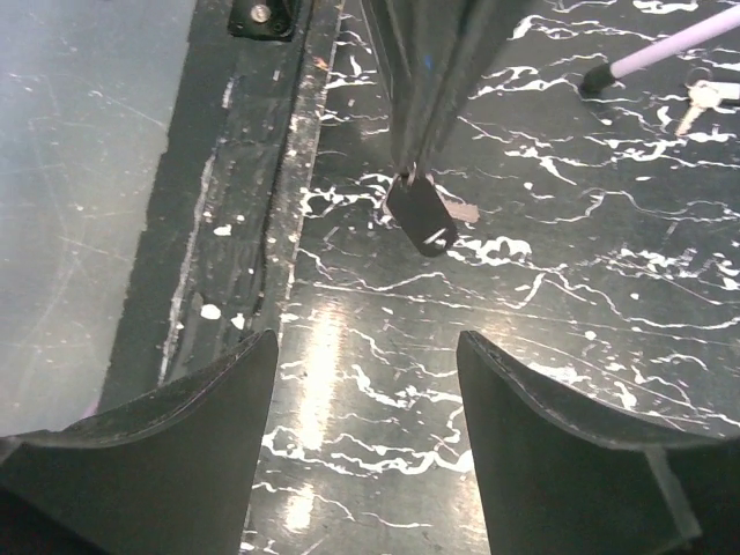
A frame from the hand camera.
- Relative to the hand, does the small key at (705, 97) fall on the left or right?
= right
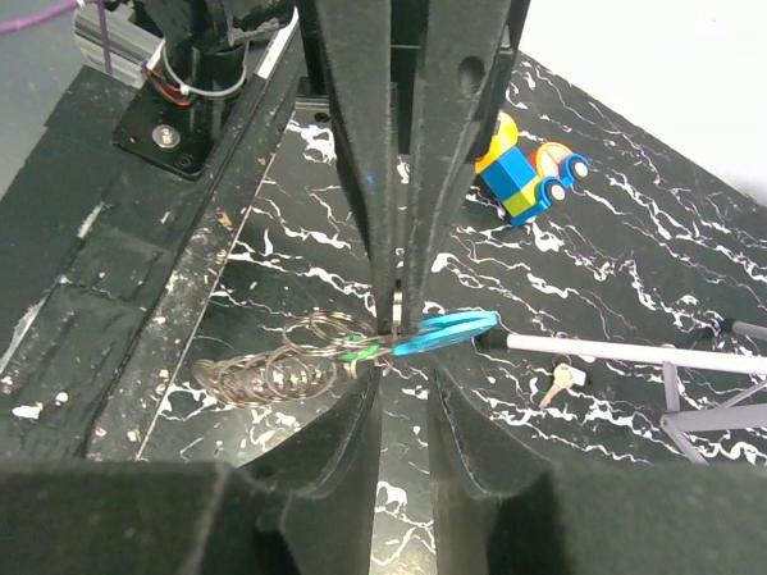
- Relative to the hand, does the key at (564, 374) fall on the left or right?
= right
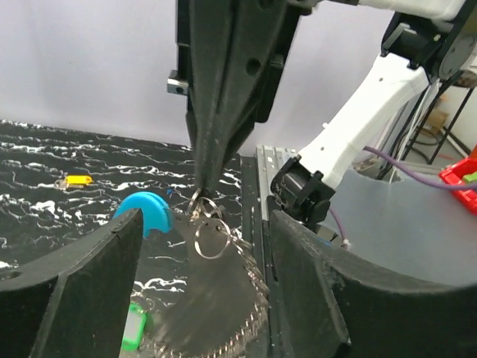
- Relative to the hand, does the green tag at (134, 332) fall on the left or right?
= left
